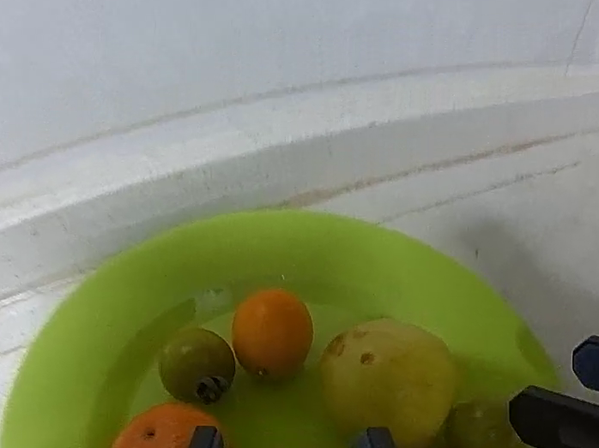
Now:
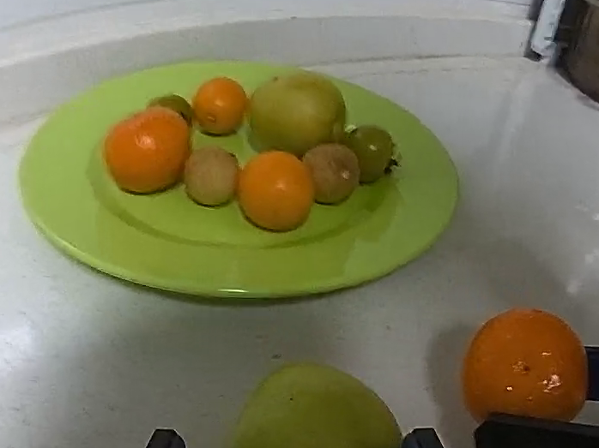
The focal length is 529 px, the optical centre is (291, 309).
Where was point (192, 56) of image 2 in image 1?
[230, 193]
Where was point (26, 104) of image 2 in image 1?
[7, 283]
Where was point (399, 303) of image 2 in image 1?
out of view
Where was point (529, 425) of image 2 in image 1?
moved
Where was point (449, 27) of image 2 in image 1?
[556, 106]
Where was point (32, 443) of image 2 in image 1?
out of view
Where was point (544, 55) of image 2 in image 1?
out of view
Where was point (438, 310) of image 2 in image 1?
out of view
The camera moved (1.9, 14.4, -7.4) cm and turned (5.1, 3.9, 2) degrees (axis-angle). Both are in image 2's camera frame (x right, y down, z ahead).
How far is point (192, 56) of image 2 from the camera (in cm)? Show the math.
Same point in image 1: (230, 193)
Lens distortion: too large to triangulate
Depth by eye: about 33.6 cm
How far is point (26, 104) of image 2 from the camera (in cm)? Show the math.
Same point in image 1: (7, 283)
Lens distortion: too large to triangulate
Depth by eye: about 29.1 cm
